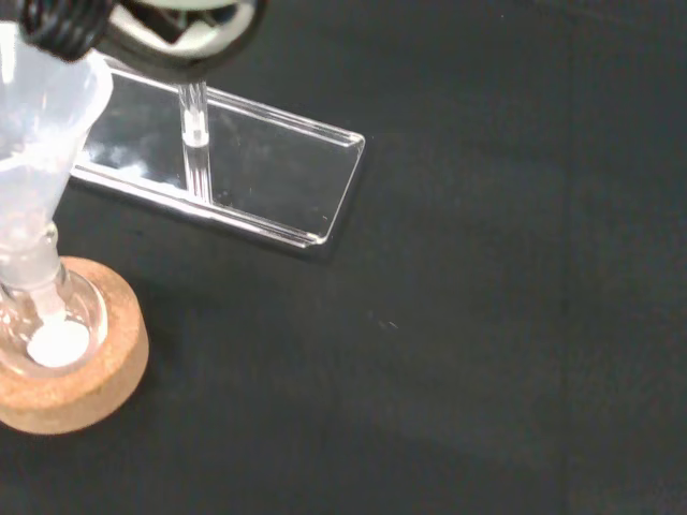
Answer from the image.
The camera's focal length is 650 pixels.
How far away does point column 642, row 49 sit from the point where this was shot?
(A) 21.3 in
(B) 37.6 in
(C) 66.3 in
A
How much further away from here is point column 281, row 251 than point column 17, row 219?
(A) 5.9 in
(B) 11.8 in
A
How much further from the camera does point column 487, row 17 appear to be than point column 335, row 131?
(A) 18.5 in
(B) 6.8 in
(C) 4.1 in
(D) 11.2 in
C
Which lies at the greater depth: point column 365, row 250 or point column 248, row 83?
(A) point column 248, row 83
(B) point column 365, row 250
A
